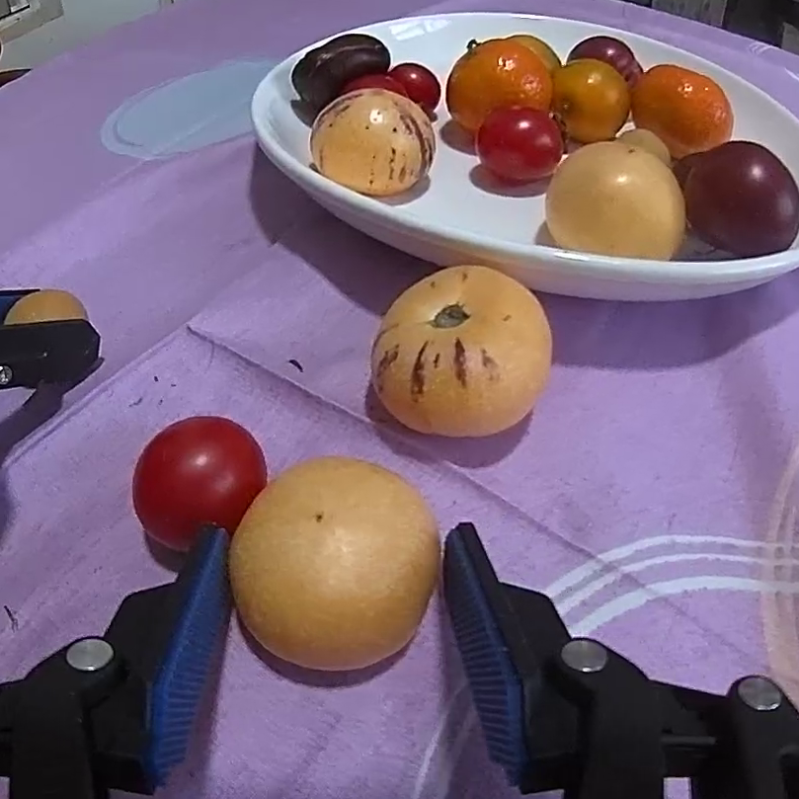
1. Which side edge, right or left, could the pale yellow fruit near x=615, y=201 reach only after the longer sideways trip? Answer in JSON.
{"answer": "left"}
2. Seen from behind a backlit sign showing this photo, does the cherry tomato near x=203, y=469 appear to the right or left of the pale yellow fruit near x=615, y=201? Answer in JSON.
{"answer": "right"}
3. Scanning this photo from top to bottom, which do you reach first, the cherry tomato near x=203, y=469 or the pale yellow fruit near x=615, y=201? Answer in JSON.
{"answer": "the pale yellow fruit"}
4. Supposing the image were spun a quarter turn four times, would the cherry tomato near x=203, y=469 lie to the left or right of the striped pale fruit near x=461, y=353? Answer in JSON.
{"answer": "left"}
